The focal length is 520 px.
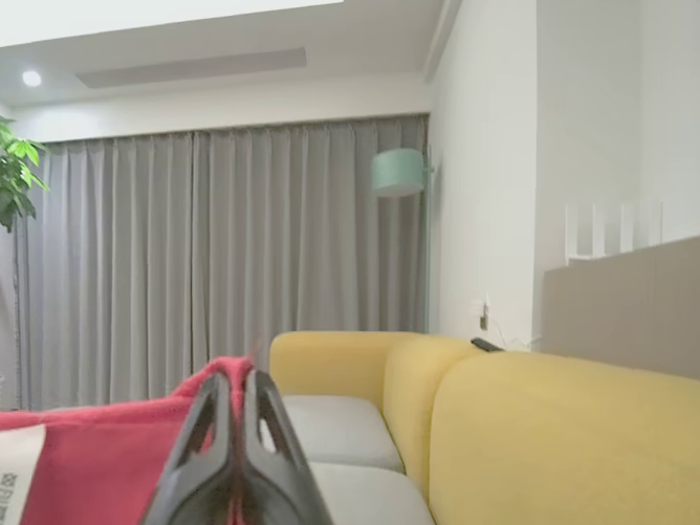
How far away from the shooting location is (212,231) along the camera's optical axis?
137.12 inches

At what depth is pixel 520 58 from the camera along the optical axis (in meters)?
1.797

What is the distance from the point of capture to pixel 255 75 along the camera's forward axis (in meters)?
3.506

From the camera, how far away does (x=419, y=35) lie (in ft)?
10.500

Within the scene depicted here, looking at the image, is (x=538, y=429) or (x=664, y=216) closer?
(x=538, y=429)

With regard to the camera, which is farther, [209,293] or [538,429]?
[209,293]

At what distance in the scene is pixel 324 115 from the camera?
354.1cm

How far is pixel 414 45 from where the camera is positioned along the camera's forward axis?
3.297m

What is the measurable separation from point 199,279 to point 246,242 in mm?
407

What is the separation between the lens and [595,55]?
5.356 feet

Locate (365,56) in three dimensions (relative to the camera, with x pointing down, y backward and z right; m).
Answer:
(-1.206, -3.366, 0.064)

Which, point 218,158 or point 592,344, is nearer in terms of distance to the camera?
point 592,344

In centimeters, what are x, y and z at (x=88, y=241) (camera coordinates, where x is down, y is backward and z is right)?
(-17.8, -346.0, -184.2)

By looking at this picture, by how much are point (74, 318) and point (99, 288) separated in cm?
28.2

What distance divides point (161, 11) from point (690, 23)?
2.374 metres

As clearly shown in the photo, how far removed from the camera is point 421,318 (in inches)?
135.08

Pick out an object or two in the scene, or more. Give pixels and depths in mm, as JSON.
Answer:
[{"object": "yellow sofa", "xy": [610, 475], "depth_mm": 491}]

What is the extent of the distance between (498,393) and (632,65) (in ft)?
3.727
